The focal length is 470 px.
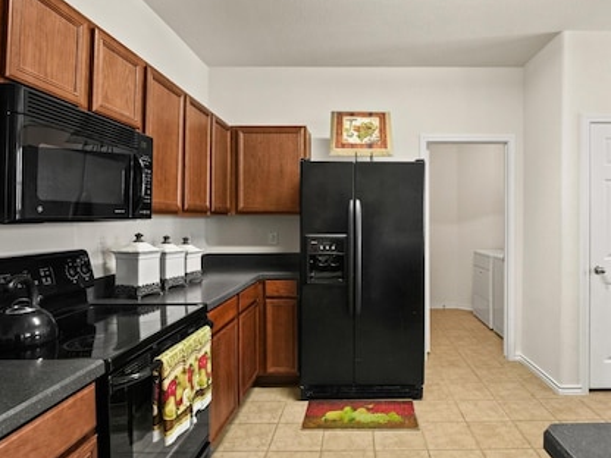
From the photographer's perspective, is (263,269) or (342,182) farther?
(263,269)

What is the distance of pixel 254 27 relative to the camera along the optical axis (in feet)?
11.2

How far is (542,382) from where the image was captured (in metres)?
3.48

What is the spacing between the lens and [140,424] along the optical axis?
1.64 m

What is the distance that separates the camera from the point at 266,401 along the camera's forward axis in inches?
134

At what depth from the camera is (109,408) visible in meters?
1.45

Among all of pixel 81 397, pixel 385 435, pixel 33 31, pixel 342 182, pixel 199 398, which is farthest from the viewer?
pixel 342 182

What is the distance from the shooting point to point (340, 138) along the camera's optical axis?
12.3 feet

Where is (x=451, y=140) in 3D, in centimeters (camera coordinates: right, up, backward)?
(132, 80, -408)

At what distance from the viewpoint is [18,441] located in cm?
110

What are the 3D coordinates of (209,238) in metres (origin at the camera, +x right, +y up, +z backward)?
(-0.83, -0.08, -4.30)

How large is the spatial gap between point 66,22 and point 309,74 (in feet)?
8.46

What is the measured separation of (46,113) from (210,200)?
1849 mm

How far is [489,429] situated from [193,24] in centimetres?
335

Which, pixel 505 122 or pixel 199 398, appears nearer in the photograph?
pixel 199 398

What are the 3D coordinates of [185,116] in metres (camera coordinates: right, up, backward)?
(-0.72, 0.70, -3.00)

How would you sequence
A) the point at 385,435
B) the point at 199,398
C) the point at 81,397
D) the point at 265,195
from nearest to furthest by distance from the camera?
the point at 81,397
the point at 199,398
the point at 385,435
the point at 265,195

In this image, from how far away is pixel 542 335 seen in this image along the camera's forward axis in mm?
3545

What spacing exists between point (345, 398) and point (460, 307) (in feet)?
11.1

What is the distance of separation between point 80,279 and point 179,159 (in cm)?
93

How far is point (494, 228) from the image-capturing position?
19.9ft

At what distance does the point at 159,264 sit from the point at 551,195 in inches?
111

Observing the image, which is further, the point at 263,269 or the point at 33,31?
the point at 263,269
